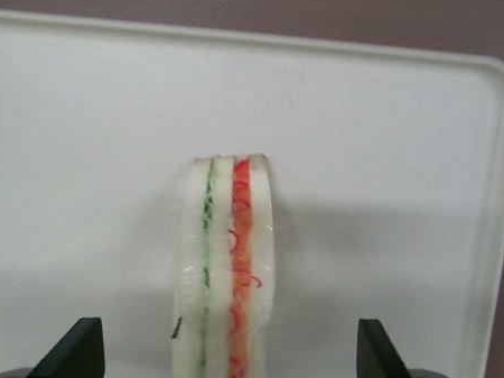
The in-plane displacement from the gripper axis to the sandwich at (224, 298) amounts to 1cm to the left and 2cm down.
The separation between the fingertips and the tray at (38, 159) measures 18cm.
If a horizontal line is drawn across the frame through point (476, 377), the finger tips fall above it.
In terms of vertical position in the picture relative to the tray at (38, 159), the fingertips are further down.
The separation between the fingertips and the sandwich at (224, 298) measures 7cm.
